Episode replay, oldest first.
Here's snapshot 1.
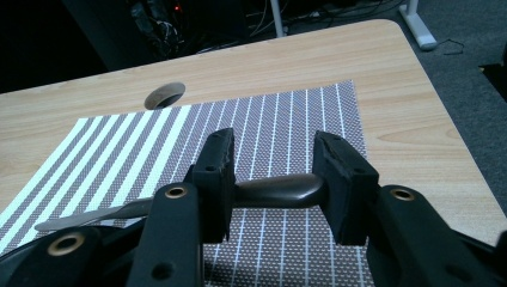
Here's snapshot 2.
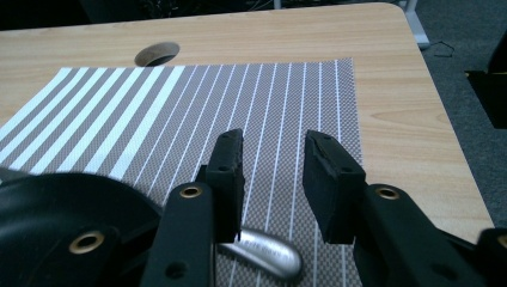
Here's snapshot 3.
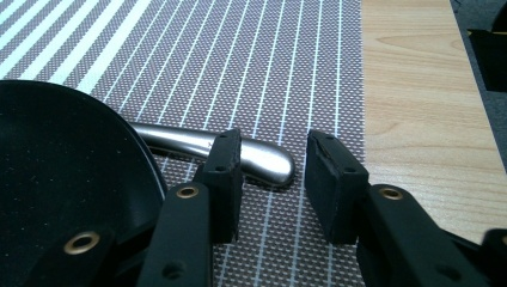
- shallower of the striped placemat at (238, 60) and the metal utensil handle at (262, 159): The metal utensil handle
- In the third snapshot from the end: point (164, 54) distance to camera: 154.8cm
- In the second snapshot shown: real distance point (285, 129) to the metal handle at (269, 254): 8.5cm
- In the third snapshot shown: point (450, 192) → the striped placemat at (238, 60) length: 12.3cm
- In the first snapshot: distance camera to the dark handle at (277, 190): 9.3cm
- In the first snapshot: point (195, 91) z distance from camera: 28.0cm
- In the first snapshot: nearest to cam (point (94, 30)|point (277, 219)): Point (277, 219)
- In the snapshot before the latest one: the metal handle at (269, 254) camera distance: 12.3cm
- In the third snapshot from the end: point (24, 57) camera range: 114.0cm
